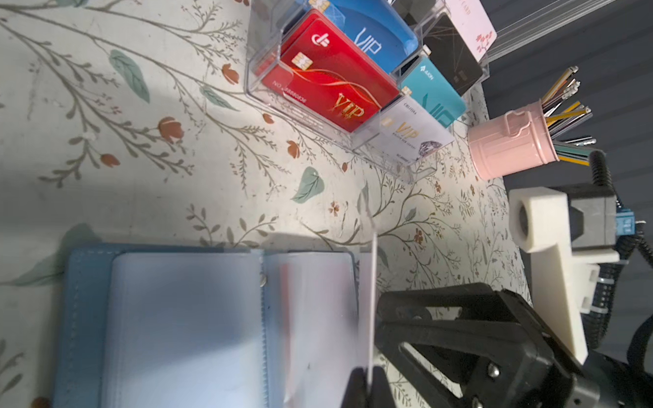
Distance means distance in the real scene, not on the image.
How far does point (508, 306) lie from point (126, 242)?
207mm

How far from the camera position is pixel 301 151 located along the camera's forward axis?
231 millimetres

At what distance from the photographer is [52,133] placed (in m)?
0.137

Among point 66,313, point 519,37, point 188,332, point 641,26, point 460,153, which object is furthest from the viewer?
point 519,37

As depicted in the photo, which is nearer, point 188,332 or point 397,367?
point 188,332

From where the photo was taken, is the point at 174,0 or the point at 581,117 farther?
the point at 581,117

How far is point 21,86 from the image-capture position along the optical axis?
133mm

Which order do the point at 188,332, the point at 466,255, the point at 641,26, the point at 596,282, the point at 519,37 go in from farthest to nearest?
the point at 519,37 > the point at 641,26 > the point at 466,255 > the point at 596,282 > the point at 188,332

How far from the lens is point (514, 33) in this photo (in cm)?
68.6

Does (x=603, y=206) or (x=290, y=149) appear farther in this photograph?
(x=290, y=149)

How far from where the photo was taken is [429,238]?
34.2 cm

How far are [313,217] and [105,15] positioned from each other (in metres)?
0.141

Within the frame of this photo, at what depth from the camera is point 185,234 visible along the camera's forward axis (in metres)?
0.164

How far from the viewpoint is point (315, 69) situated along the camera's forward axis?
21.1 cm

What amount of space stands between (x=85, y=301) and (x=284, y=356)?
0.088 meters

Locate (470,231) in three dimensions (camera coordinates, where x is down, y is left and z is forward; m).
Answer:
(0.036, -0.202, 0.440)

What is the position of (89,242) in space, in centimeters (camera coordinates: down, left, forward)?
(1.3, 8.8, 13.8)

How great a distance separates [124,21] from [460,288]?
0.781 ft

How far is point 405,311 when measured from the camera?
21.2 cm

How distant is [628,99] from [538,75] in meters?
0.172

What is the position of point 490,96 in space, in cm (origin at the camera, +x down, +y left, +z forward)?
(-23.8, -39.2, 73.7)

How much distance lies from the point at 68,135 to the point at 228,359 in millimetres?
106

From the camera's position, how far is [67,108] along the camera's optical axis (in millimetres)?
142
